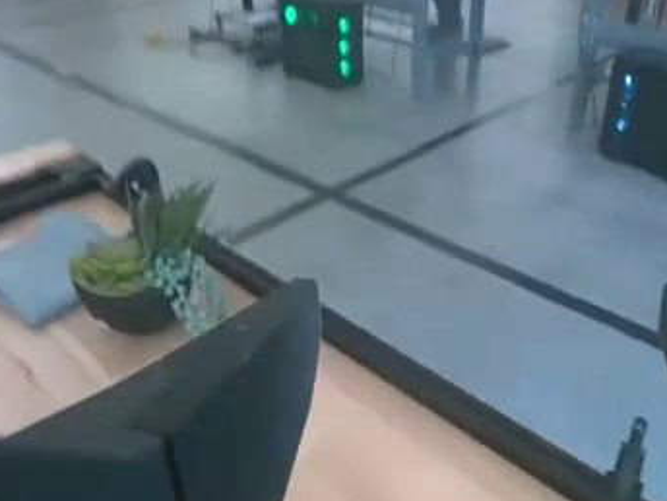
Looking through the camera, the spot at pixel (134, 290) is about 0.6 meters away.
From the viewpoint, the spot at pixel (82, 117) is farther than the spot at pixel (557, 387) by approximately 1.8 meters.
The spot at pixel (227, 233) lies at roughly 2.5 meters from the camera.
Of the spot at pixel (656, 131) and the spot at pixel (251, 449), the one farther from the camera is the spot at pixel (656, 131).
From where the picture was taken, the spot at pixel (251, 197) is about 2.8 meters away.
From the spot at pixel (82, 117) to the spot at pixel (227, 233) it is 1.5 meters.
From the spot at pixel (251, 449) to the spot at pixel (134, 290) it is 0.5 meters.
